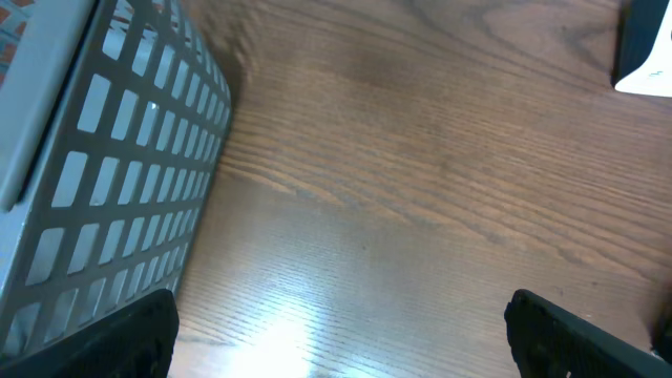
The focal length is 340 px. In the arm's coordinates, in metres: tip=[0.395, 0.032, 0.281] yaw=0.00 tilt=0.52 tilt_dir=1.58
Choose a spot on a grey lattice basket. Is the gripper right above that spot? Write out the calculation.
Grey lattice basket: pixel (116, 132)
Where the gripper would land: (336, 236)
Offset right in the picture ≈ -0.121 m
Offset up in the picture ≈ 0.068 m
Picture right, in the arm's axes = (cos(yaw), sin(yaw)) = (cos(0.00), sin(0.00)) = (1.000, 0.000)
Picture up, in the arm's axes = (-sin(yaw), cos(yaw)) = (0.000, 1.000)
Move = offset right × picture right + offset up × picture up = -0.121 × (1.000, 0.000) + 0.068 × (0.000, 1.000) = (-0.121, 0.068) m
Goal = tip + move = (0.395, 0.032) + (-0.121, 0.068) = (0.274, 0.100) m
Length of the move = √((-0.121)² + 0.068²) = 0.139 m
Lined up (within 0.02 m)? 0.139 ≥ 0.02, so no
